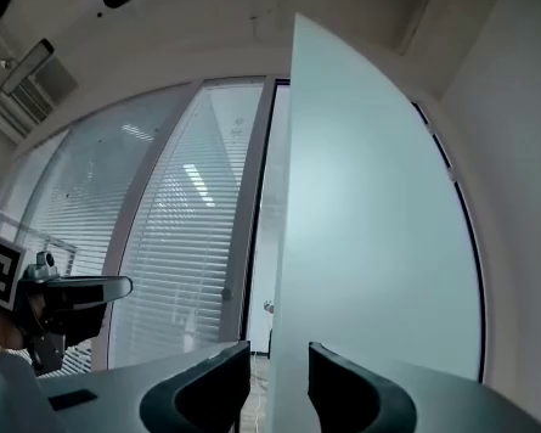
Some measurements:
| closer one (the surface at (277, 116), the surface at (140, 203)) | The surface at (140, 203) |
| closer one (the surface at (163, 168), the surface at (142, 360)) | The surface at (142, 360) |
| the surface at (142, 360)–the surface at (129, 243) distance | 39.1 centimeters |
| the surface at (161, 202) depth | 63.4 centimeters |
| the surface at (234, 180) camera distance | 65.8 centimeters |
